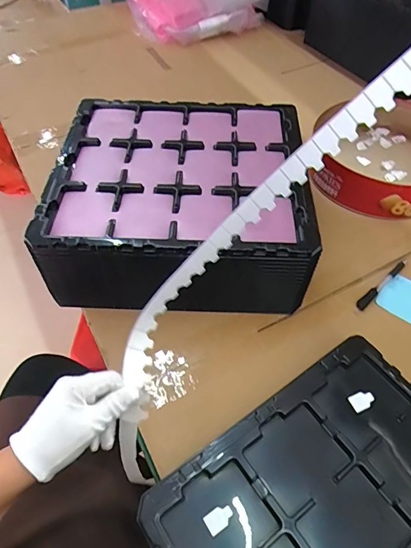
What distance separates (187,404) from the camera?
0.520m

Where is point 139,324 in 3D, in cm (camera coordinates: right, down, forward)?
(-7.1, 5.4, 42.2)

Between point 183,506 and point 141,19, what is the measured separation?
1.243 metres

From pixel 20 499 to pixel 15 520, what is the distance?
22 mm

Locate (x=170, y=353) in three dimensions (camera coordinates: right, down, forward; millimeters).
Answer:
(-49, 111, 558)

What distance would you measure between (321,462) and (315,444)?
0.062 ft

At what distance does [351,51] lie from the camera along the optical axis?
1.072 meters

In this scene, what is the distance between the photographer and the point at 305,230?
51.1 centimetres

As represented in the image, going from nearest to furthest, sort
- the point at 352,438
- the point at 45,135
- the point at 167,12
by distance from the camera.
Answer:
the point at 352,438, the point at 45,135, the point at 167,12

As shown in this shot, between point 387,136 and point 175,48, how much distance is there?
23.84 inches

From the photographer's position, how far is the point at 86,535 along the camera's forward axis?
51.3 centimetres

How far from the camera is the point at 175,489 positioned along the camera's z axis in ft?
1.348

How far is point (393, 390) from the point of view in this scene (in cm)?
47.8

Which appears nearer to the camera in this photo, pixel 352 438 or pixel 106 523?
pixel 352 438

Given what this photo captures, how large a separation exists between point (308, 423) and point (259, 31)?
1096mm

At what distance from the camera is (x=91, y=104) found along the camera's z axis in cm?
69.0

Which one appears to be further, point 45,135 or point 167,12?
point 167,12

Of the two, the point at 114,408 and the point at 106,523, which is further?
the point at 106,523

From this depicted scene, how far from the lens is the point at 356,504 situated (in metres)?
0.412

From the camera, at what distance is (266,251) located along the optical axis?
1.616ft

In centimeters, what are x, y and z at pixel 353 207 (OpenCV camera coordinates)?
(27.0, -12.1, 72.4)

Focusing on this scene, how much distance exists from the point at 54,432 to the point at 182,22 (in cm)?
108.3

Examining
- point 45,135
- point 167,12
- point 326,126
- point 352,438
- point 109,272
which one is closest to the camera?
point 326,126
